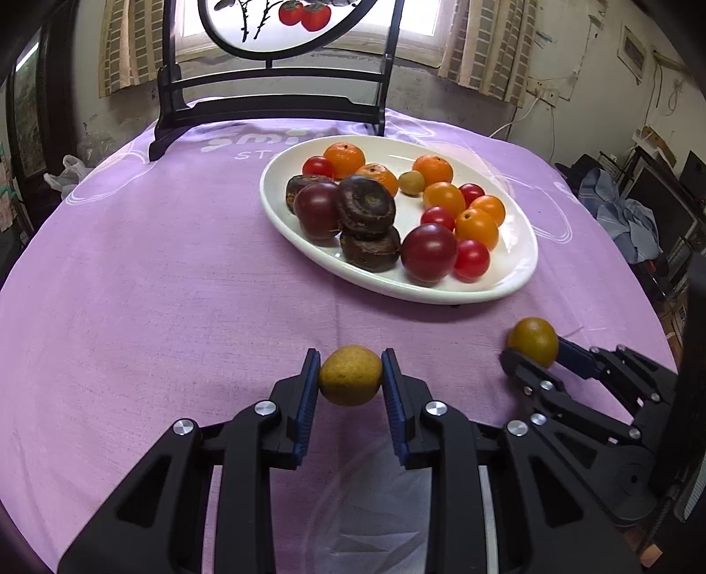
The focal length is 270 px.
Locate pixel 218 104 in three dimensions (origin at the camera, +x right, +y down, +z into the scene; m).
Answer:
(-0.206, -0.293, 0.316)

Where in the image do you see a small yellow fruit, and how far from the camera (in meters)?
(350, 375), 0.106 meters

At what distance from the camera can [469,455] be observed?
5.6 centimetres

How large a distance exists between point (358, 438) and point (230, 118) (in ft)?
1.468

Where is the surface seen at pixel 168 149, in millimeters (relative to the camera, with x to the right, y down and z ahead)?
(-286, -223, 315)

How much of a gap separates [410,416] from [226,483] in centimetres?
5.6

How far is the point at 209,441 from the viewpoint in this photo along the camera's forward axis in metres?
0.067

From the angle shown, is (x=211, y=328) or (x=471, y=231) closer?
(x=211, y=328)

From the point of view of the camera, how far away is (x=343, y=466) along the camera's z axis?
114mm

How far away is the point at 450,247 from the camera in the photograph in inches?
6.48

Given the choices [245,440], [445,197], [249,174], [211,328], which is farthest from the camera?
[249,174]

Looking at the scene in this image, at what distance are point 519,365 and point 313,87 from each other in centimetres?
104.1

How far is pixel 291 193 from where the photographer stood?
0.202 meters

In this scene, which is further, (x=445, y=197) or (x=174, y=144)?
(x=174, y=144)

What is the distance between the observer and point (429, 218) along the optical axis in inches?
8.06

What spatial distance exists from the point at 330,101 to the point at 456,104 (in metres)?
0.788

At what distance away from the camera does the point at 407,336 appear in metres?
0.166

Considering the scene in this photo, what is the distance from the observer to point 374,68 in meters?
0.726
